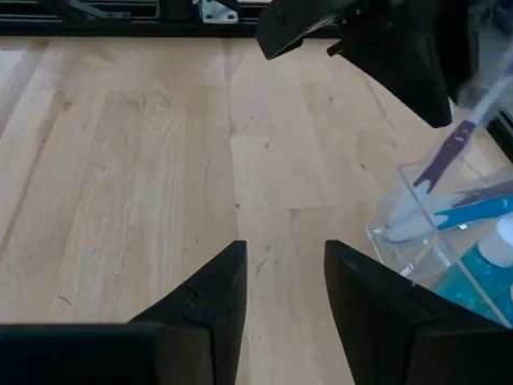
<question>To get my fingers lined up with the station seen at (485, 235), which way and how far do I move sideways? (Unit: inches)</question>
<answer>right: 5 in</answer>
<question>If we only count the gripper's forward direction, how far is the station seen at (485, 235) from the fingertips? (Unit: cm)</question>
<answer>about 8 cm</answer>
